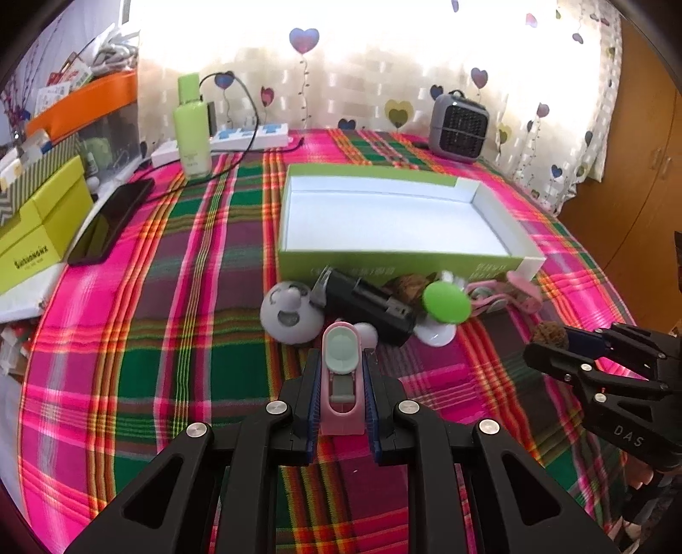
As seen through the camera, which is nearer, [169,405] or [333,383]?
[333,383]

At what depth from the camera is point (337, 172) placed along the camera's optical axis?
0.888 ft

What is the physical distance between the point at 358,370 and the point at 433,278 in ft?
0.370

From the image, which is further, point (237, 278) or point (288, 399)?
point (237, 278)

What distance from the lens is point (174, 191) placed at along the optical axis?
277 mm

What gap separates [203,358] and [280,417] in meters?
0.103

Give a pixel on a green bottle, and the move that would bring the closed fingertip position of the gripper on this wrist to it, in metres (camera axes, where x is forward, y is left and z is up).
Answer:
(192,128), offset (0.122, 0.191, 0.244)

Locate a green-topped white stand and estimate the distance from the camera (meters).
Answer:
(446, 303), 0.156 meters

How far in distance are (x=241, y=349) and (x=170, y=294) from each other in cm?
8.3

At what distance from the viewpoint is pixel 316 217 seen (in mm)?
250

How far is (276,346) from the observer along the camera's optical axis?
0.522 ft

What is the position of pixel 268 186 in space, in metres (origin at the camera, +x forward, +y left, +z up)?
(0.290, 0.086, 0.124)

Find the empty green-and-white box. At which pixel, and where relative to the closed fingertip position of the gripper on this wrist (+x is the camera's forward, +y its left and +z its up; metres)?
(392,256), offset (0.049, -0.037, 0.058)

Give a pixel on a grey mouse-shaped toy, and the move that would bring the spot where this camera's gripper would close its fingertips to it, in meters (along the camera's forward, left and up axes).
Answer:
[290, 313], offset (0.022, 0.029, 0.021)

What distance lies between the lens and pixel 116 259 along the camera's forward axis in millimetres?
195

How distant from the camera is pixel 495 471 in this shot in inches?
1.76

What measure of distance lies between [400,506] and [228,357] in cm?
13.3

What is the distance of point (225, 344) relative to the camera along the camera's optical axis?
156mm

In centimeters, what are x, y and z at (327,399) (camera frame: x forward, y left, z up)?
(9.7, 0.5, -4.3)

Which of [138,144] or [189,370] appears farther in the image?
[138,144]

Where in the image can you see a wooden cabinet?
(640, 171)

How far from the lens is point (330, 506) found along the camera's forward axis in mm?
100
